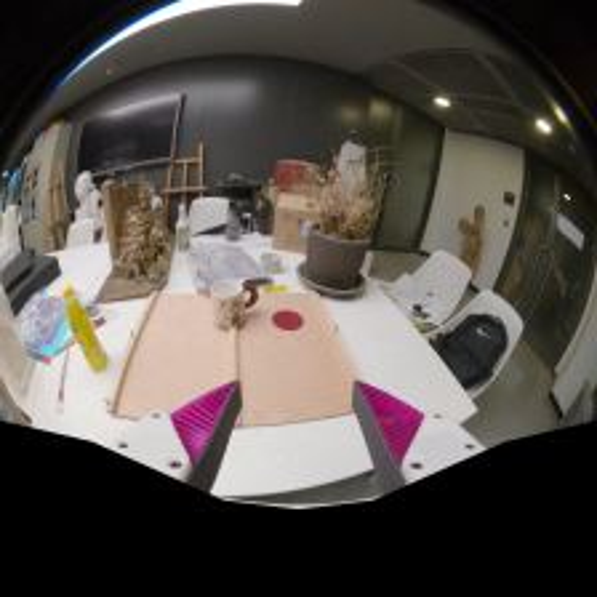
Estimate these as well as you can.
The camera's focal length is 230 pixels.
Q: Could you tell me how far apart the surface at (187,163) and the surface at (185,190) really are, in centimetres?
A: 32.5 cm
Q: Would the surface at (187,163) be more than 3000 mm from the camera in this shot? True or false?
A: false
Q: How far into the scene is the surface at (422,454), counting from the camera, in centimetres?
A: 6.6 cm
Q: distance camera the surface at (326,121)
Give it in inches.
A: 86.0 in
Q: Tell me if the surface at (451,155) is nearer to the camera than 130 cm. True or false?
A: false
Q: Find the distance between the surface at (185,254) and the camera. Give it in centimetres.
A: 98.3 cm
